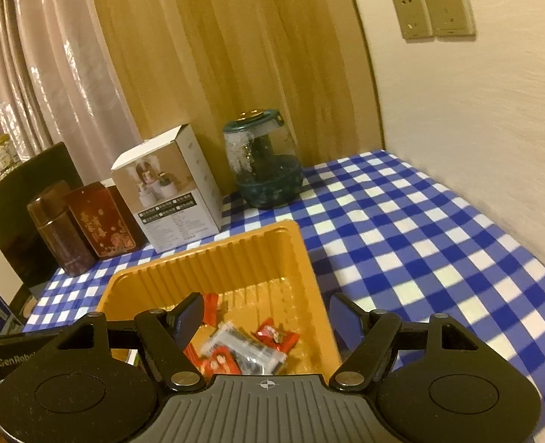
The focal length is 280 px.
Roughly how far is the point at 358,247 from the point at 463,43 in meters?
0.321

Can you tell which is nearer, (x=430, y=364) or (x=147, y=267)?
(x=430, y=364)

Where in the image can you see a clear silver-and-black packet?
(245, 350)

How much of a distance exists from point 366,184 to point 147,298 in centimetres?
41.3

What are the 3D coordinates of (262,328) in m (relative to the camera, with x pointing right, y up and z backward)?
(-0.010, -0.107, -0.266)

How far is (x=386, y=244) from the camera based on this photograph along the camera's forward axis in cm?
34.8

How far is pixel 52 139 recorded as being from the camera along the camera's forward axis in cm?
114.6

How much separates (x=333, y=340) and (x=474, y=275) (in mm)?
202

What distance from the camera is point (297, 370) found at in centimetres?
23.7

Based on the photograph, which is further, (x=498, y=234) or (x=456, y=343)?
(x=498, y=234)

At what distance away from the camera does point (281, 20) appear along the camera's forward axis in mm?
444

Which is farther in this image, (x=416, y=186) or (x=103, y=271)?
(x=103, y=271)

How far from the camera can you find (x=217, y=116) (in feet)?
1.712

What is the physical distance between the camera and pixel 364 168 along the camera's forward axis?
54.3 centimetres

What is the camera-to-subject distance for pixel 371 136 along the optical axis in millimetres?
591

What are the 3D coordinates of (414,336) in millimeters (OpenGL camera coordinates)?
(47, -38, -78)

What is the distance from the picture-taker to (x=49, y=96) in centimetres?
105.1

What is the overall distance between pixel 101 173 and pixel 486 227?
65.05 inches
